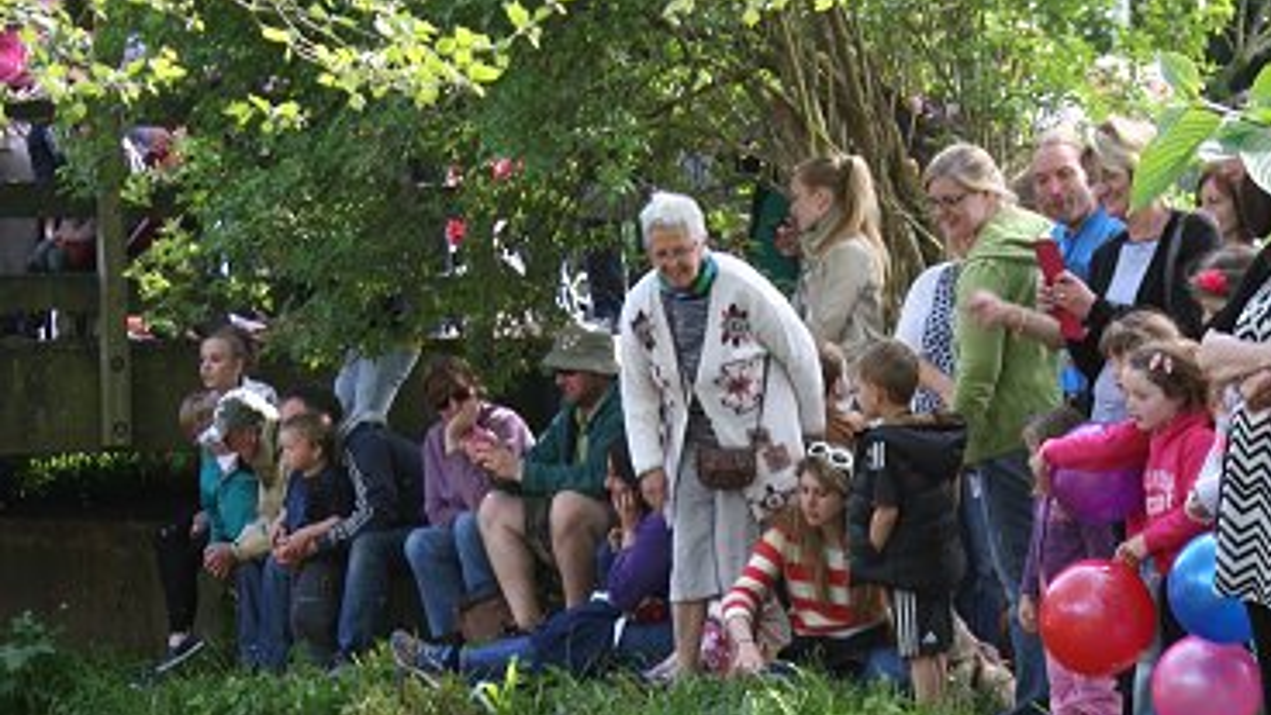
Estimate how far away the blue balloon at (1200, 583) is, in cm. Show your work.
Edges: (1198, 536), (1247, 647)
Real span: about 33.0 cm
Apparent span = sqrt((1247 - 1198)^2 + (647 - 536)^2) = 121 px
Focal length: about 3720 px
Depth = focal length * real span / apparent span = 3720 * 33.0 / 121 = 1014.5 cm
